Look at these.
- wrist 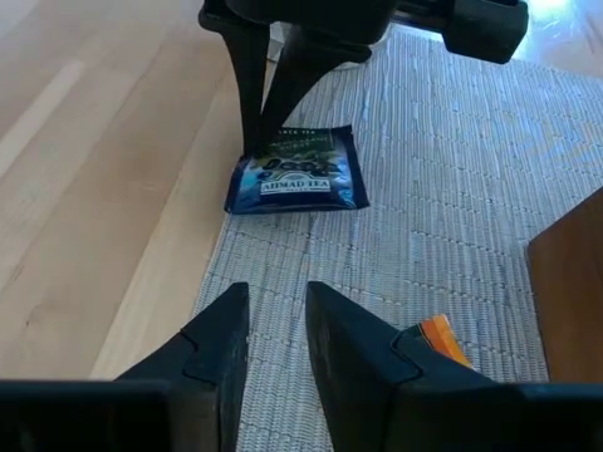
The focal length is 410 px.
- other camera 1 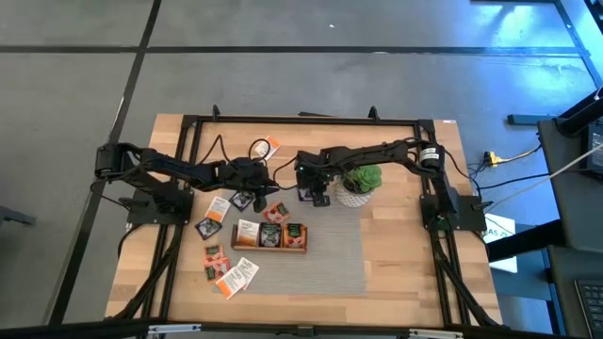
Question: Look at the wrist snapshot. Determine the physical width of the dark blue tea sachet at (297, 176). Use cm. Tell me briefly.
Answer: 6.9 cm wide.

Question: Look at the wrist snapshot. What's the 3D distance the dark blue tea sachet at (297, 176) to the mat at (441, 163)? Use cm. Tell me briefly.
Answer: ~9.4 cm

